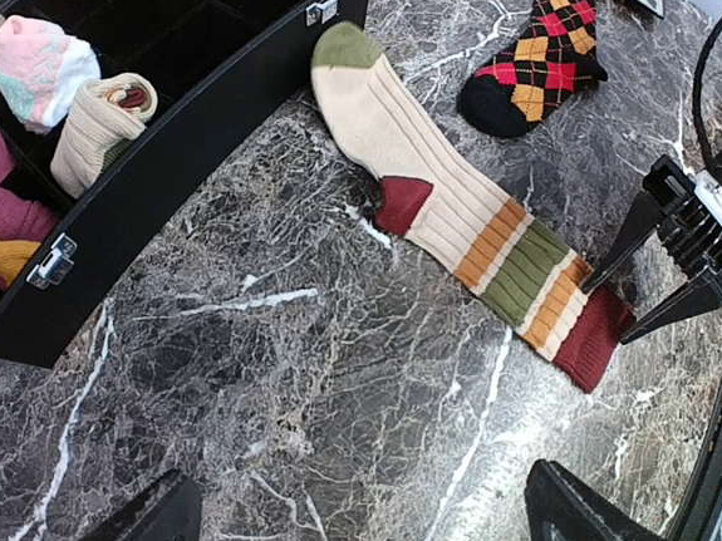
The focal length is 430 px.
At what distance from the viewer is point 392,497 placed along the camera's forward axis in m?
0.225

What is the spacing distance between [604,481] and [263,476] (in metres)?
0.223

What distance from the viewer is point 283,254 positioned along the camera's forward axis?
0.862 feet

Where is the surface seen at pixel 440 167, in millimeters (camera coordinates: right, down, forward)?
(55, -71, 289)

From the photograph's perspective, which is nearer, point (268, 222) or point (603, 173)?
point (268, 222)

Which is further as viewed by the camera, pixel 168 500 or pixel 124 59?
pixel 124 59

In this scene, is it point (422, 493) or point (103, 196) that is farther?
point (422, 493)

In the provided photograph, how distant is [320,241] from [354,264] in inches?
1.00

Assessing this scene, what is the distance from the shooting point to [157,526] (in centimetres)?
6.9

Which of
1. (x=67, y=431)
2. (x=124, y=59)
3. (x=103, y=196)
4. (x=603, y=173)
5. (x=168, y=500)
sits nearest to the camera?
(x=168, y=500)

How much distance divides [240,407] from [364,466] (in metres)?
0.079

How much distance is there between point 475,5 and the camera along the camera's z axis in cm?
36.2

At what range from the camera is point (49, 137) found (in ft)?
0.706

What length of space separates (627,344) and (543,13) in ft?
1.111

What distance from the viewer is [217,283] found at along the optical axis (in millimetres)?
253

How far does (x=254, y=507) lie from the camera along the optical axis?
0.705 ft

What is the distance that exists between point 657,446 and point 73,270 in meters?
0.397

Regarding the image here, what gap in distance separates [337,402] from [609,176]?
10.95 inches

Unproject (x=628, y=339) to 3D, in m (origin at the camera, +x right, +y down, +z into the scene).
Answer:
(0.179, 0.046, 0.248)

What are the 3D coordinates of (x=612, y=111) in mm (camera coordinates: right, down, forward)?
(236, -148, 338)

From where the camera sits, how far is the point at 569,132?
32.1 centimetres

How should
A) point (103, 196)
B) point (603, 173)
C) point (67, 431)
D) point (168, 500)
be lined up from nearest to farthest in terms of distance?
point (168, 500) → point (103, 196) → point (67, 431) → point (603, 173)

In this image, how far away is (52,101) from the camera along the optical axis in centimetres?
20.7
